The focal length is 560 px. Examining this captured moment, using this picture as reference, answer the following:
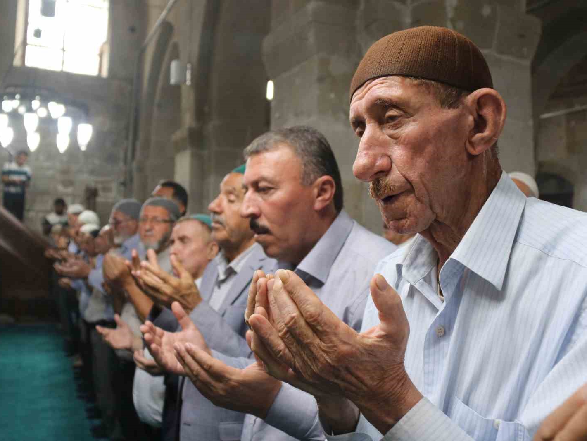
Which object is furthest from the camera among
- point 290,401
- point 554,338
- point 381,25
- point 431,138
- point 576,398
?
point 381,25

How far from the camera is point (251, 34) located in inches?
282

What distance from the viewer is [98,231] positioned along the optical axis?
7.76 m

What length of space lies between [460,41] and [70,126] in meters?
8.87

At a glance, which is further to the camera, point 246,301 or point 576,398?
point 246,301

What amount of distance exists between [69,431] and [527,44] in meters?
4.48

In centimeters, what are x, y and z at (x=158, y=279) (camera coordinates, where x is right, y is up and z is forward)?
(-53, -23, 219)

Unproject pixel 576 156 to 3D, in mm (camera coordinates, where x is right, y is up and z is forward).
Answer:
(6210, 1394, 12301)

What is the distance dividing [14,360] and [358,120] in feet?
24.4

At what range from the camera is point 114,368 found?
12.9 feet

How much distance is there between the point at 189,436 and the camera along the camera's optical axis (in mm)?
2167

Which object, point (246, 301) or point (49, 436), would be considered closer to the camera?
point (246, 301)

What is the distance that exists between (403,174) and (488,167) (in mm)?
205

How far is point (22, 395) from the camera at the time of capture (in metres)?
5.67

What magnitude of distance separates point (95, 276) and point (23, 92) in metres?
5.50

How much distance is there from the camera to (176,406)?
8.70 feet

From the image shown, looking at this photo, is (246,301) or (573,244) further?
(246,301)

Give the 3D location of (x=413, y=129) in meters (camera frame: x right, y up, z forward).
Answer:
(0.25, 0.19, 1.17)

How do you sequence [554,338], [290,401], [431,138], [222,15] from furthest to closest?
1. [222,15]
2. [290,401]
3. [431,138]
4. [554,338]

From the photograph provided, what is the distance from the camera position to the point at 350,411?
1269 mm

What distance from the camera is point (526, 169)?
129 inches

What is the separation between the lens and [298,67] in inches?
152

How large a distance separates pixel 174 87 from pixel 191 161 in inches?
205
